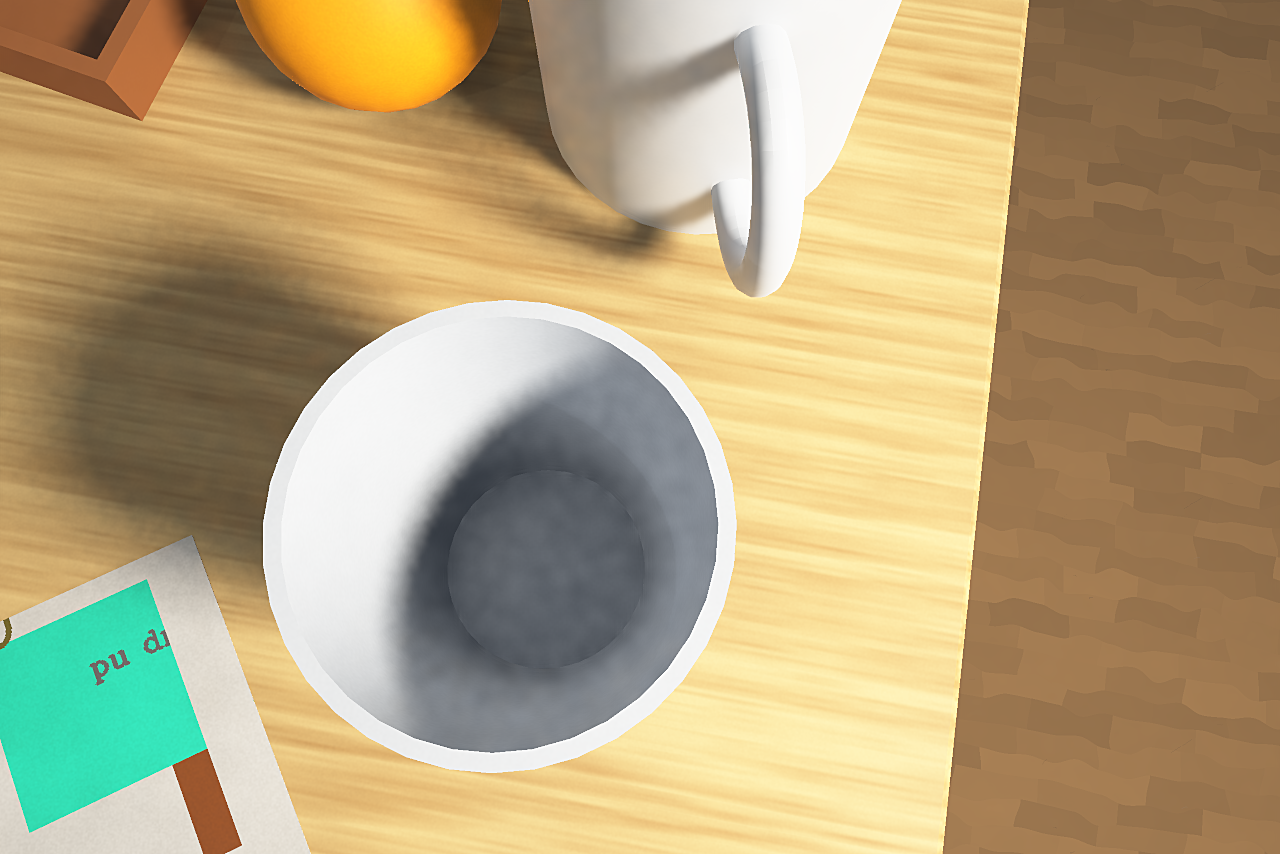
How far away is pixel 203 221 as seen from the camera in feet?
0.870

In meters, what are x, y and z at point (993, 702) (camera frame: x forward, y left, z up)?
(0.971, -0.351, -0.274)

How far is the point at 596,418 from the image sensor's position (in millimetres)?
204

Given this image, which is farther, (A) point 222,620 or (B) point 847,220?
(B) point 847,220

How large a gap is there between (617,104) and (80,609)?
179 millimetres

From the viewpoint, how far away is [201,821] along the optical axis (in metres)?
0.230

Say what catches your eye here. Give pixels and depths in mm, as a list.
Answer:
- mug (687, 115): 207 mm

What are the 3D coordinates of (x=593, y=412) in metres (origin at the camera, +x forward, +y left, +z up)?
(0.201, 0.010, 0.003)

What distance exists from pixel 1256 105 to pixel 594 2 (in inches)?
47.85

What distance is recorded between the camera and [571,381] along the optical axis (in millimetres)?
191

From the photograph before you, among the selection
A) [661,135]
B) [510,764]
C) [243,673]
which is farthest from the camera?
[243,673]

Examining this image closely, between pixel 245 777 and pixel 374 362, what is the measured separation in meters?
0.124

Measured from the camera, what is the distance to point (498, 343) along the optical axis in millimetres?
178

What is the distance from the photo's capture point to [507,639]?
0.774 ft

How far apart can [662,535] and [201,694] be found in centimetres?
12.1

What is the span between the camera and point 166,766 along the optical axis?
0.764 ft

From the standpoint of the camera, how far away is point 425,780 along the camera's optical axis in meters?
0.233

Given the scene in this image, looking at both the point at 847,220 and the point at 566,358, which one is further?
the point at 847,220
